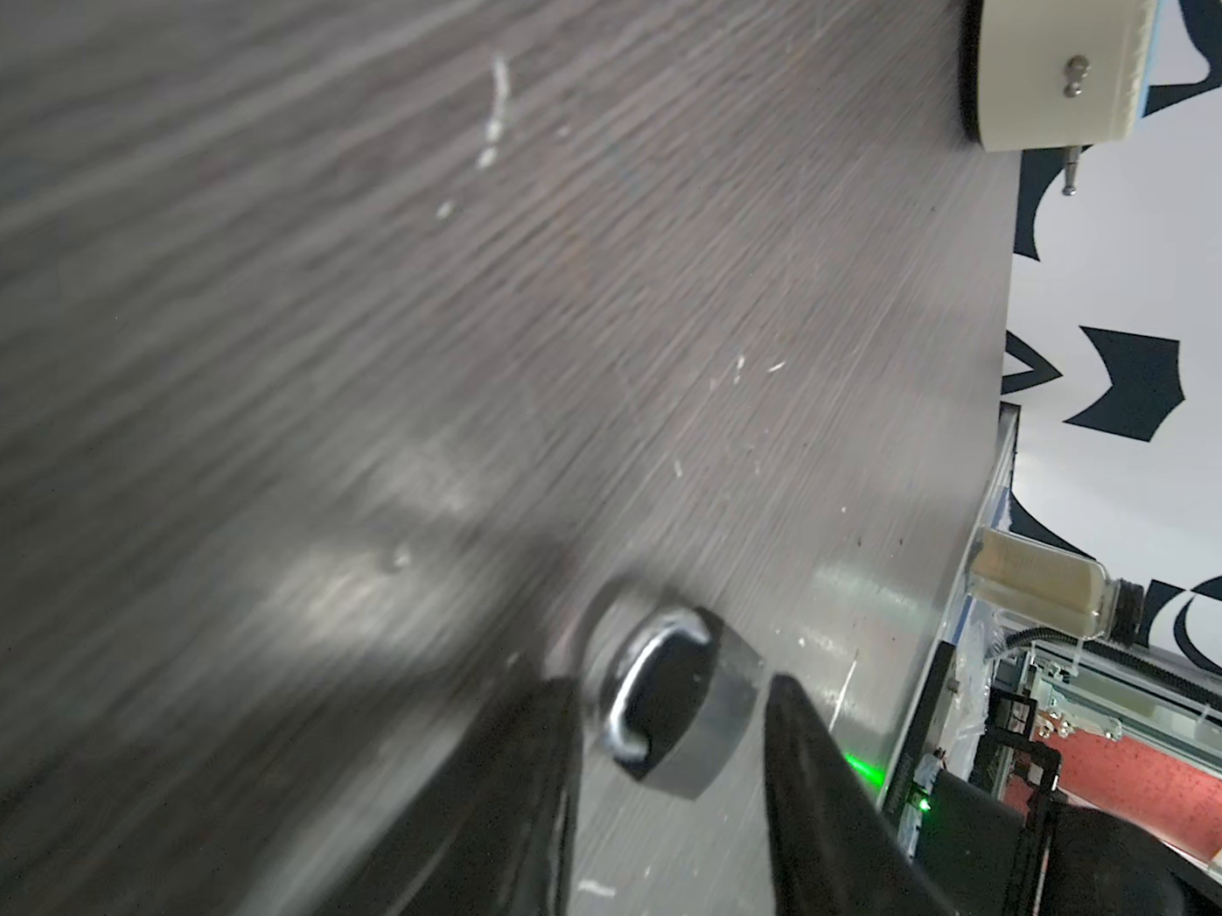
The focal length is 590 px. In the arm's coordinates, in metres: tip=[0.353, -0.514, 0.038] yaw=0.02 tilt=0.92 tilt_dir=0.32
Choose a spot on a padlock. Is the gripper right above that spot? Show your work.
Padlock: at (701, 736)
Going straight down, the gripper lands at: (587, 672)
Error right in the image ≈ 0.017 m
Error up in the image ≈ -0.017 m
Image right, in the arm's axes = (cos(yaw), sin(yaw)) = (cos(0.02), sin(0.02)) = (1.000, 0.020)
Image up, in the arm's axes = (-sin(yaw), cos(yaw)) = (-0.020, 1.000)
Move = error right * image right + error up * image up = 0.017 * (1.000, 0.020) + (-0.017) * (-0.020, 1.000) = (0.017, -0.017) m
New position = tip + move = (0.353, -0.514) + (0.017, -0.017) = (0.370, -0.531) m
Length of the move = sqrt(0.017^2 + (-0.017)^2) = 0.024 m
Lined up (within 0.02 m)? 0.024 >= 0.02, so no
